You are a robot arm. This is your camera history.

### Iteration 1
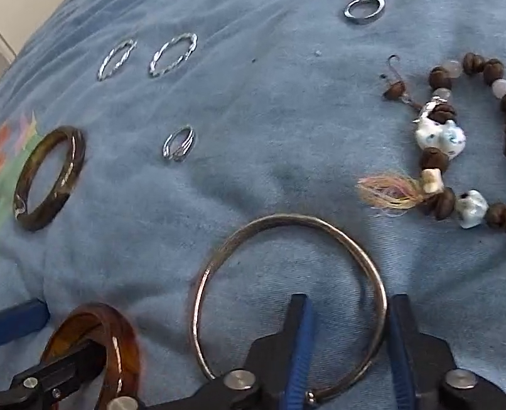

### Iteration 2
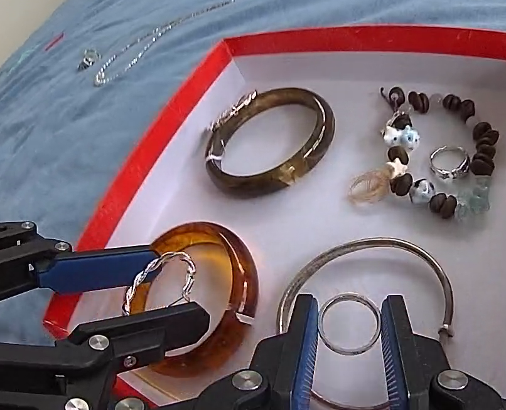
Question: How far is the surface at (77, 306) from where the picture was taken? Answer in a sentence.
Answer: In camera coordinates, the surface at (77, 306) has a depth of 18.6 centimetres.

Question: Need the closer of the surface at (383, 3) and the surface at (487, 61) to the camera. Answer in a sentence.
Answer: In the comparison between the surface at (383, 3) and the surface at (487, 61), the closer to the camera is the surface at (487, 61).

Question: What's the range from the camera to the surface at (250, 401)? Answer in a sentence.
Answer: Along the camera's viewing axis, the surface at (250, 401) is 7.4 centimetres out.

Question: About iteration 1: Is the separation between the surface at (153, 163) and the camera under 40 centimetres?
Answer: Yes

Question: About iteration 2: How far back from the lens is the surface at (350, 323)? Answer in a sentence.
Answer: Relative to the camera, the surface at (350, 323) sits at a depth of 14.1 centimetres.

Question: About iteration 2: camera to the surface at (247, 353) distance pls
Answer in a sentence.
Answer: The surface at (247, 353) lies at roughly 15.1 centimetres from the camera.

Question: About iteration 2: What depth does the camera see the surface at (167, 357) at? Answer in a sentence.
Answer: From where the picture was taken, the surface at (167, 357) is about 15.5 centimetres away.

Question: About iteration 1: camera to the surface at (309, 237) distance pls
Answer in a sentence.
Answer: From where the picture was taken, the surface at (309, 237) is about 12.9 centimetres away.

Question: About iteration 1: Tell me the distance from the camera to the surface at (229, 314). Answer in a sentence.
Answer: From where the picture was taken, the surface at (229, 314) is about 13.1 centimetres away.

